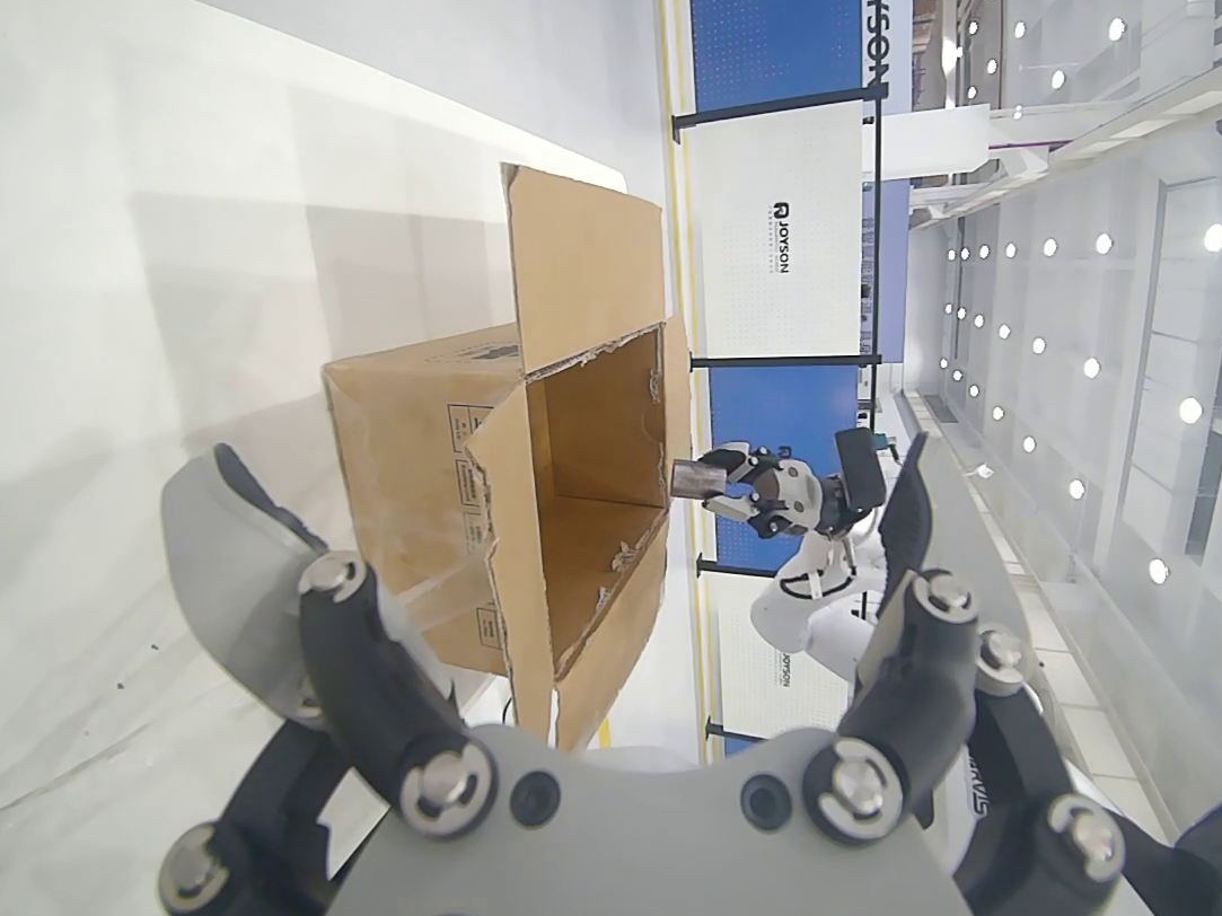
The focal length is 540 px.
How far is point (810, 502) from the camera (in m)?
0.536
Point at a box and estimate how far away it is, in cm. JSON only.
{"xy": [502, 460], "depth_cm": 31.3}
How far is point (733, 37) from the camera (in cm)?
294.5
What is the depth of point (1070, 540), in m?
5.723
